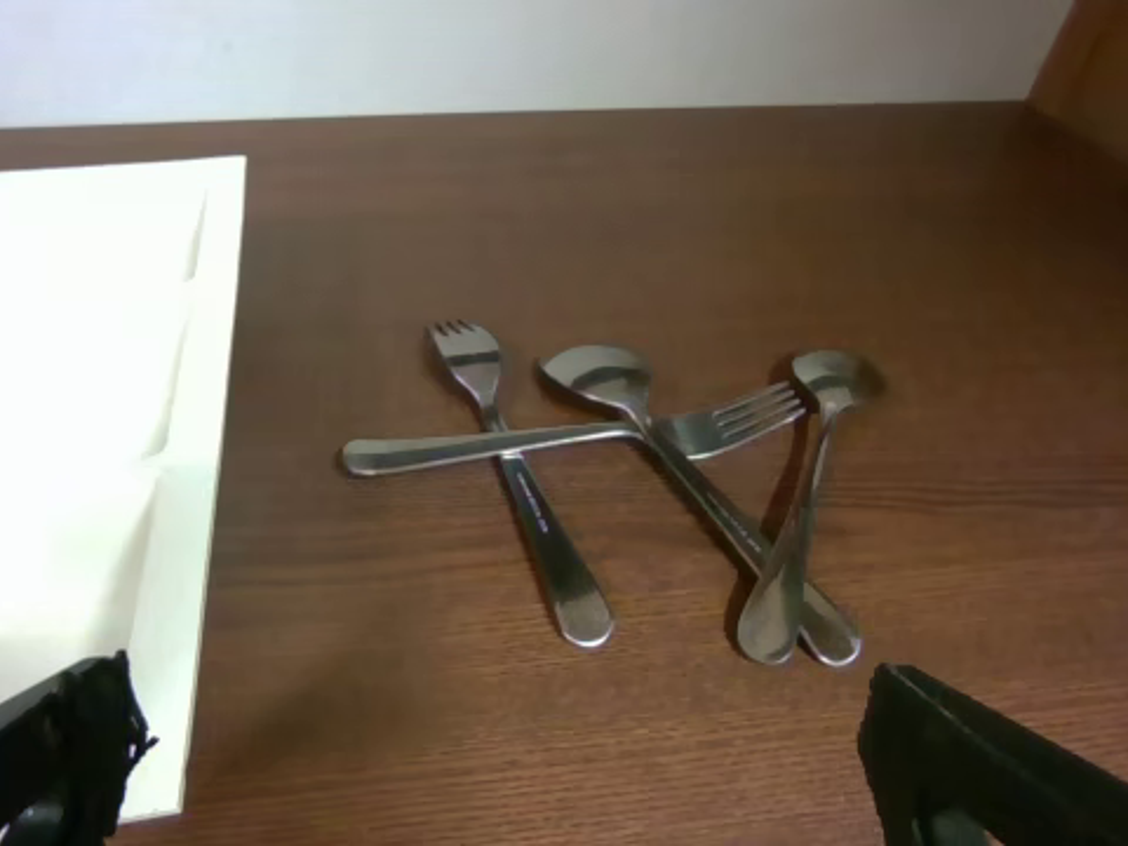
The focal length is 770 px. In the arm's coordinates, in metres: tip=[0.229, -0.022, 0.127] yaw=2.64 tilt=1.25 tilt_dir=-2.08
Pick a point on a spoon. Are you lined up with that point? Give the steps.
Spoon: at (840, 379)
Spot straight below the gripper: below the image
Gap right in the image ~ 0.161 m
Gap up in the image ~ 0.224 m
Image right, in the arm's axes = (cos(yaw), sin(yaw)) = (cos(2.64), sin(2.64)) = (-0.877, 0.481)
Image up, in the arm's axes = (-sin(yaw), cos(yaw)) = (-0.481, -0.877)
Move = gap right * image right + gap up * image up = 0.161 * (-0.877, 0.481) + 0.224 * (-0.481, -0.877) = (-0.249, -0.119) m
New position = tip + move = (0.229, -0.022) + (-0.249, -0.119) = (-0.020, -0.141) m
Distance to move = sqrt((-0.249)**2 + (-0.119)**2) = 0.276 m
Lined up (within 0.02 m)? 0.276 >= 0.02, so no
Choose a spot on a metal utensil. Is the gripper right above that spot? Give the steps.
Metal utensil: at (715, 431)
Spot straight below the gripper: below the image
Gap right in the image ~ 0.098 m
Gap up in the image ~ 0.192 m
Image right, in the arm's axes = (cos(yaw), sin(yaw)) = (cos(2.64), sin(2.64)) = (-0.877, 0.481)
Image up, in the arm's axes = (-sin(yaw), cos(yaw)) = (-0.481, -0.877)
Move = gap right * image right + gap up * image up = 0.098 * (-0.877, 0.481) + 0.192 * (-0.481, -0.877) = (-0.178, -0.121) m
New position = tip + move = (0.229, -0.022) + (-0.178, -0.121) = (0.051, -0.143) m
Distance to move = sqrt((-0.178)**2 + (-0.121)**2) = 0.215 m
Lined up (within 0.02 m)? 0.215 >= 0.02, so no
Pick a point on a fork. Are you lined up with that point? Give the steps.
Fork: at (468, 351)
Spot straight below the gripper: below the image
Gap right in the image ~ -0.009 m
Gap up in the image ~ 0.235 m
Image right, in the arm's axes = (cos(yaw), sin(yaw)) = (cos(2.64), sin(2.64)) = (-0.877, 0.481)
Image up, in the arm's axes = (-sin(yaw), cos(yaw)) = (-0.481, -0.877)
Move = gap right * image right + gap up * image up = -0.009 * (-0.877, 0.481) + 0.235 * (-0.481, -0.877) = (-0.105, -0.210) m
New position = tip + move = (0.229, -0.022) + (-0.105, -0.210) = (0.124, -0.232) m
Distance to move = sqrt((-0.105)**2 + (-0.210)**2) = 0.235 m
Lined up (within 0.02 m)? 0.235 >= 0.02, so no
